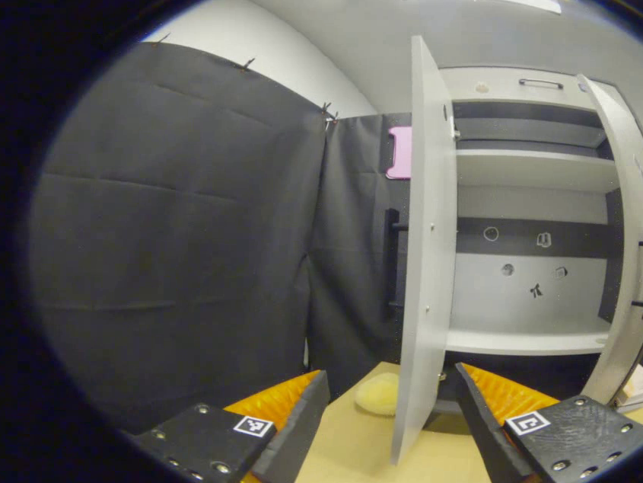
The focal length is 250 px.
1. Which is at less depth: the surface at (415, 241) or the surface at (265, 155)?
The surface at (415, 241)
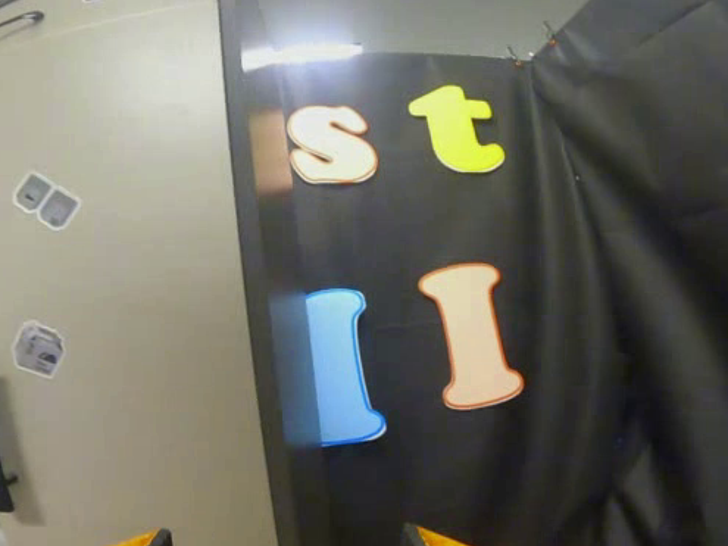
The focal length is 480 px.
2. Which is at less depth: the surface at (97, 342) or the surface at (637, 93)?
The surface at (97, 342)
